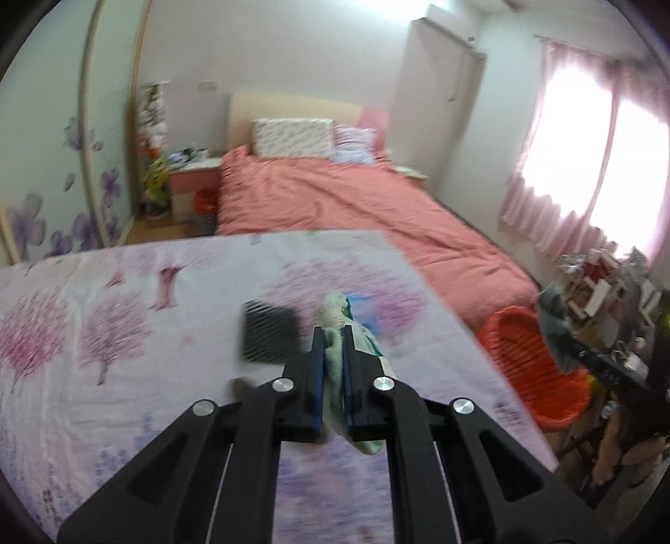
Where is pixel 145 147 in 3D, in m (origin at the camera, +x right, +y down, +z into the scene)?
(-1.474, -0.983, 1.415)

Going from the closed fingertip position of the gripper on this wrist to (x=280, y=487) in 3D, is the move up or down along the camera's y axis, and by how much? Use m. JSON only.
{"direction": "down", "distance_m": 0.151}

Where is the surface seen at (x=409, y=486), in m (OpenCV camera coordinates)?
(0.016, 0.044, 0.038)

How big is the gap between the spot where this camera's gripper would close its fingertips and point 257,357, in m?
0.168

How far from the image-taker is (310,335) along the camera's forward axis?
309 millimetres

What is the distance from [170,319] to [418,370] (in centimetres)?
32.2

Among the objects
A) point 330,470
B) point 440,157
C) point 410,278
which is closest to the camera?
point 330,470

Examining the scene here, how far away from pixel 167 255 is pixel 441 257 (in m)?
1.032

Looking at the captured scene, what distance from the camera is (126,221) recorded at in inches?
59.61

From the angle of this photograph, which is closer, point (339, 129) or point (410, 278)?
point (410, 278)

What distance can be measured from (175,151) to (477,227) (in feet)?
10.436

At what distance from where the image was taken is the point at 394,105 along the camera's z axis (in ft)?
7.095

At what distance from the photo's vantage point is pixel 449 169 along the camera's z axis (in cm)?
284.3

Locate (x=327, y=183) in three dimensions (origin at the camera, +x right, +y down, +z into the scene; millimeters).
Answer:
(-48, -576, 1570)

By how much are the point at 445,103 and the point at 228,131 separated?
2378 mm

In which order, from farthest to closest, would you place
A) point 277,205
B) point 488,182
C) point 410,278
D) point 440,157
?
point 440,157, point 488,182, point 277,205, point 410,278

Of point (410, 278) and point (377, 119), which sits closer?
point (410, 278)

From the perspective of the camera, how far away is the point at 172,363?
23.3 cm

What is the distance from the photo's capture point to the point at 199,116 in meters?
1.603

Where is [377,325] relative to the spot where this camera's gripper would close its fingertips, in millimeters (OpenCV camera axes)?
(59, 37, 211)

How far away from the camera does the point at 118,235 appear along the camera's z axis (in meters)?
1.362

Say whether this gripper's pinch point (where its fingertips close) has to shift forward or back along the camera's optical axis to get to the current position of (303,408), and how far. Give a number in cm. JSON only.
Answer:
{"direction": "back", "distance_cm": 6.3}

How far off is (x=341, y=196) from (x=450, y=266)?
744 millimetres

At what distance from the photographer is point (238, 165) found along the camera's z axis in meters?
1.531

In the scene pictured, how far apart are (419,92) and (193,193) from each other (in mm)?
2430

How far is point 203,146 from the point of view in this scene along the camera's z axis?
1774mm

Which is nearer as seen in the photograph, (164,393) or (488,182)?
(164,393)
